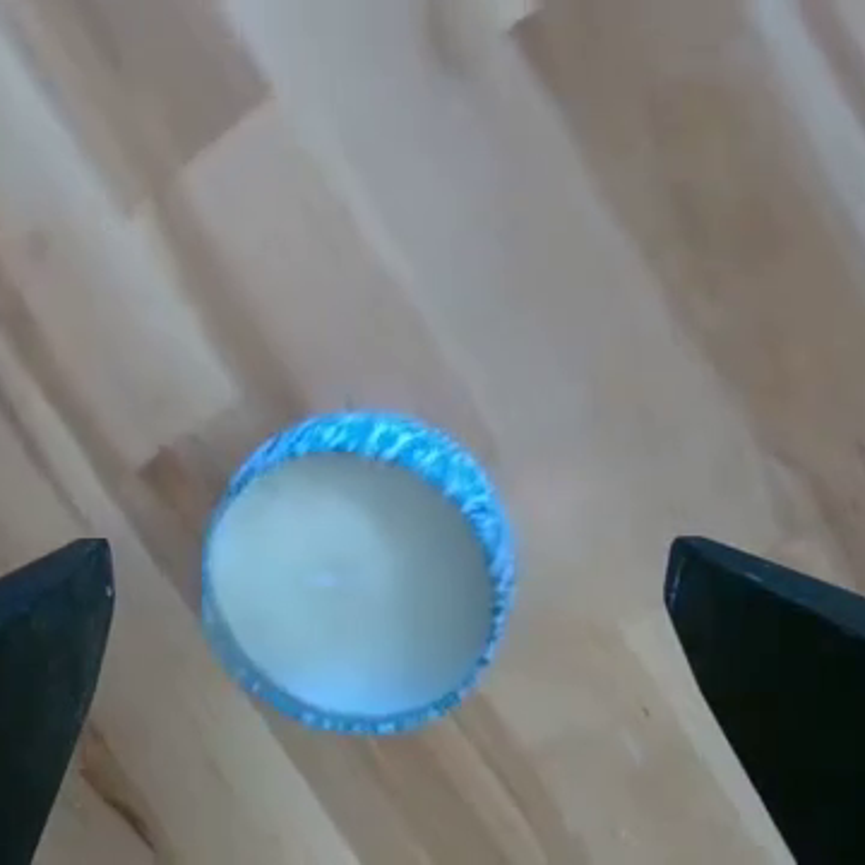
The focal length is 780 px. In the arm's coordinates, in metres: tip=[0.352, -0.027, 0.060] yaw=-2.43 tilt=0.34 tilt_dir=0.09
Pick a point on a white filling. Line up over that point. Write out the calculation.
White filling: pixel (356, 573)
Spot straight below the gripper: (442, 501)
Error right in the picture ≈ -0.018 m
Error up in the picture ≈ -0.018 m
Picture right, in the arm's axes = (cos(yaw), sin(yaw)) = (cos(-2.43), sin(-2.43)) = (-0.757, -0.653)
Picture up, in the arm's axes = (-sin(yaw), cos(yaw)) = (0.653, -0.757)
Move = error right * picture right + error up * picture up = -0.018 * (-0.757, -0.653) + (-0.018) * (0.653, -0.757) = (0.002, 0.025) m
New position = tip + move = (0.352, -0.027) + (0.002, 0.025) = (0.354, -0.002) m
Distance to move = sqrt(0.002^2 + 0.025^2) = 0.025 m
Lined up before moving (within 0.02 m)? 0.025 >= 0.02, so no
